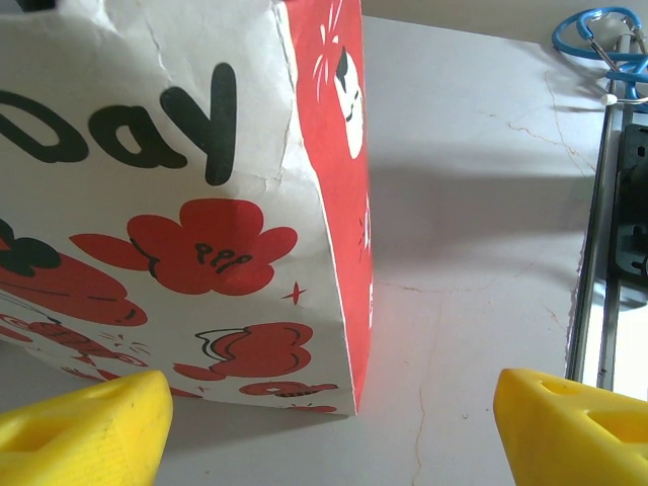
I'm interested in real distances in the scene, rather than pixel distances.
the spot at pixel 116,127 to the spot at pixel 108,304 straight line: 3.1 inches
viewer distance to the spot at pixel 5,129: 3.0 inches
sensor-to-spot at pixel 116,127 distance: 2.9 inches
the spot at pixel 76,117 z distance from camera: 2.9 inches
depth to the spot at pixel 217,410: 10.7 inches
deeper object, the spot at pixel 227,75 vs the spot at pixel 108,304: the spot at pixel 108,304
